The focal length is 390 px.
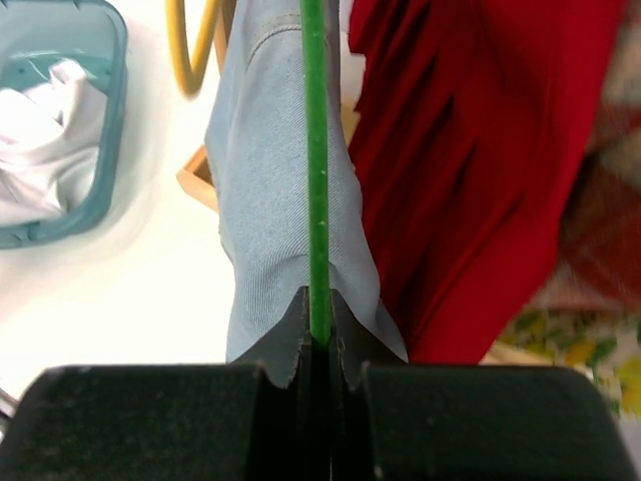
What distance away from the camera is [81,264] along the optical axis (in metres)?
0.517

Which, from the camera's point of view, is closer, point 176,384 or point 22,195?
point 176,384

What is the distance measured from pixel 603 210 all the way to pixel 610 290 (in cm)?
4.3

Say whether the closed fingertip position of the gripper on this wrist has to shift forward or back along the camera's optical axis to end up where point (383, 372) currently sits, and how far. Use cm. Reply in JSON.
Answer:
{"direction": "back", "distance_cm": 11.5}

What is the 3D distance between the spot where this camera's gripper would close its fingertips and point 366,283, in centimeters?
2.4

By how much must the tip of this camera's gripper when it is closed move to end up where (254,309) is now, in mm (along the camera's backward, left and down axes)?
(-11, 27, 7)

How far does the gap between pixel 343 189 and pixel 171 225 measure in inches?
17.06

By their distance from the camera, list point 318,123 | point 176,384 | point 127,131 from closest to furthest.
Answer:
point 176,384, point 318,123, point 127,131

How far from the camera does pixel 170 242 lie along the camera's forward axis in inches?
21.09

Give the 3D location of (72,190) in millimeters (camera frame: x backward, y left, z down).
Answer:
(-502, 326, -70)

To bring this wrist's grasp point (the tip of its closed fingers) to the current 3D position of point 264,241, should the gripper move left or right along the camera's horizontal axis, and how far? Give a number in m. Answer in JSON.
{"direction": "left", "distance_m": 0.023}

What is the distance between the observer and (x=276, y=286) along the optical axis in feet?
0.522

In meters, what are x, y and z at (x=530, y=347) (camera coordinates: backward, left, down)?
(-0.319, -0.169, 0.084)

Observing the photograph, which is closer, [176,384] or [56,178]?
[176,384]

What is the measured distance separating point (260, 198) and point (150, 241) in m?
0.417

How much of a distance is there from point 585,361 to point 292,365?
0.859 ft

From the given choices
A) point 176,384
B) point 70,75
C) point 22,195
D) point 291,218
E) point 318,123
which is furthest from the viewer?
point 70,75

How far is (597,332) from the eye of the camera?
10.05 inches

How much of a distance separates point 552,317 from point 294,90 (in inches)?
10.12

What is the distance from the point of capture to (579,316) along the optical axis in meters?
0.276

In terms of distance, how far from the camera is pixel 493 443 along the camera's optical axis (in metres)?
0.030

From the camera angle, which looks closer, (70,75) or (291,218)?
(291,218)

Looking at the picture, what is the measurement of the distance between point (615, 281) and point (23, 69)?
30.86 inches

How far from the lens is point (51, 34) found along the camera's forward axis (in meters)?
0.579

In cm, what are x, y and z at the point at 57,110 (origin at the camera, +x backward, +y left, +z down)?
(-48.8, 33.6, -16.9)

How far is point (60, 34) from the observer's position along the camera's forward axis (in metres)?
0.579

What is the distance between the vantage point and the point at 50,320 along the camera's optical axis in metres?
0.493
